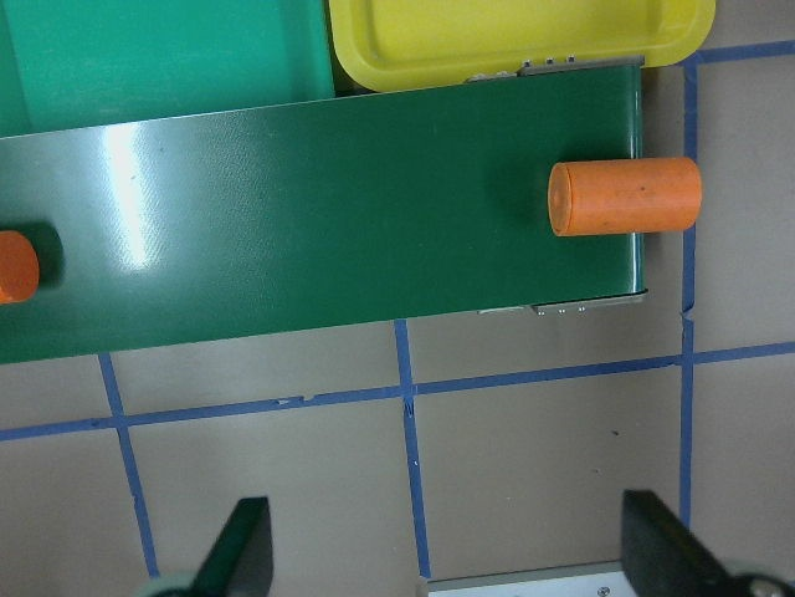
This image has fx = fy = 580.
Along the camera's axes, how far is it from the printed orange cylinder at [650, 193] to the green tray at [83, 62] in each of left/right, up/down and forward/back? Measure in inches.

Left: 15.1 inches, up: 4.3 inches, forward: 2.8 inches.

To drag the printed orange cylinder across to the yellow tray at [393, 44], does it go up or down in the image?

Up.

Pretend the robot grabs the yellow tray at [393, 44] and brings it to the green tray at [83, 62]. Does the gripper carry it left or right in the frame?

Left.

